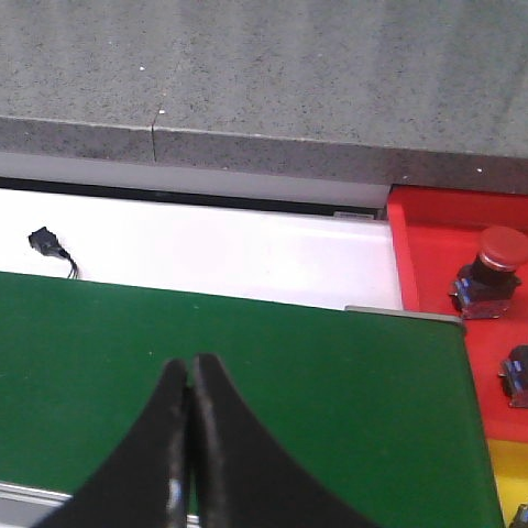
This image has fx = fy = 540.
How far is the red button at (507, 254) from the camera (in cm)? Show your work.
True size ≈ 3.3 cm
Opposite edges: (507, 228), (507, 270)
Apparent size = 270 − 228 = 42 px
Depth = focal length × true size ÷ apparent size = 540 × 3.3 ÷ 42 = 42.4 cm
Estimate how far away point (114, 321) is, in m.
0.37
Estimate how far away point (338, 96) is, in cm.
52.2
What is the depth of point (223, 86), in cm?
54.2
